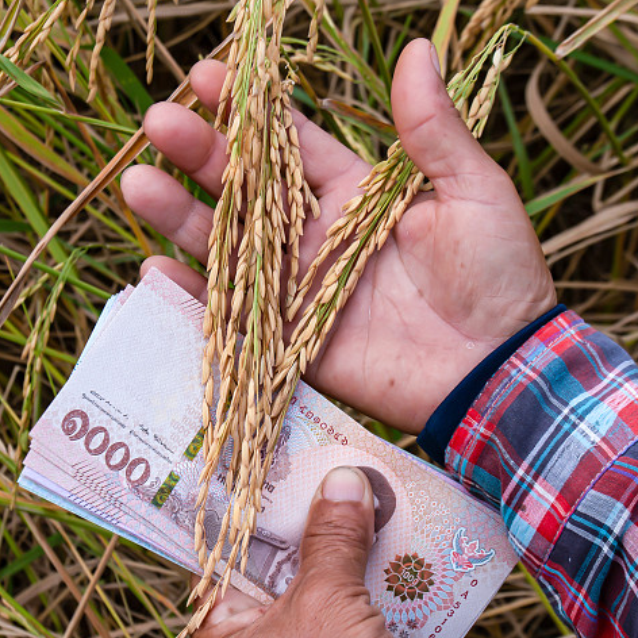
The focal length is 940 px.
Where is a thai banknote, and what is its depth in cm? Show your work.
Location: (162, 461)
Endpoints: (65, 384), (495, 591)
Size in the image = √((495 - 65)² + (591 - 384)²) = 477 px
Actual size ≈ 15.5 cm
Depth = focal length × actual size / size in the image = 940 × 15.5 / 477 = 30.5 cm
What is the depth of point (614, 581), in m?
0.281
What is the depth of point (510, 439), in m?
0.286
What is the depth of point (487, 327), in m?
0.302
